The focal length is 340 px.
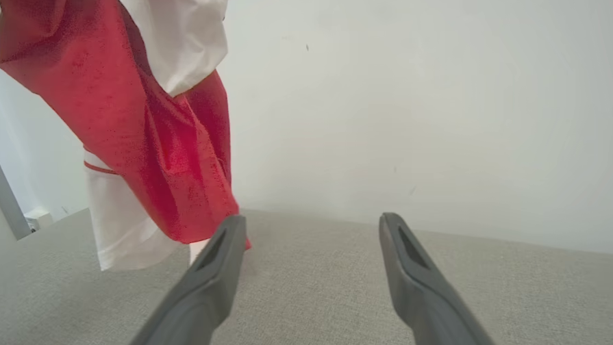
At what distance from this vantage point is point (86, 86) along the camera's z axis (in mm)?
240

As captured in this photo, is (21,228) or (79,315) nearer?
(79,315)

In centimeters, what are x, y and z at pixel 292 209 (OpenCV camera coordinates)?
(-3.0, 7.8, 70.7)

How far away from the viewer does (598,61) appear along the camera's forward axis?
1.446 ft

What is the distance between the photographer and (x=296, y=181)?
68.6 centimetres

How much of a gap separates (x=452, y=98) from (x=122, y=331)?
532 millimetres

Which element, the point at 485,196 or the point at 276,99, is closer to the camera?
the point at 485,196

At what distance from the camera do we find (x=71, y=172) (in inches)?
37.87

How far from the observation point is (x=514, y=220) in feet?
1.754

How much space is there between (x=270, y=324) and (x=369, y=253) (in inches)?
6.11

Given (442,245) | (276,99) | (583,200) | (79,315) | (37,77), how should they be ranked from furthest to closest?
(276,99)
(583,200)
(442,245)
(79,315)
(37,77)

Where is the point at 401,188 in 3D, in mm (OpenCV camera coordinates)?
(172, 29, 600)

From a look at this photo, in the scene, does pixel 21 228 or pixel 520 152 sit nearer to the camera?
pixel 520 152

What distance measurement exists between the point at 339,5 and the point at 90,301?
538mm

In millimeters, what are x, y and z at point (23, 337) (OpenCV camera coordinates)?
(-280, 162, 313)

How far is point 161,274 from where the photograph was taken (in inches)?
15.03

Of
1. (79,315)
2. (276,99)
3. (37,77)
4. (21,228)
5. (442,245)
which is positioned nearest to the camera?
(37,77)

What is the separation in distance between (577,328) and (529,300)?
0.044m

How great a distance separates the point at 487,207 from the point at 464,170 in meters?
0.077

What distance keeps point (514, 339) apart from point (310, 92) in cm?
49.4

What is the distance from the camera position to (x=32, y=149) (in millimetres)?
1009

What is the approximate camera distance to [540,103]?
1.579ft

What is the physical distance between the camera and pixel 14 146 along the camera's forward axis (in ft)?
3.429
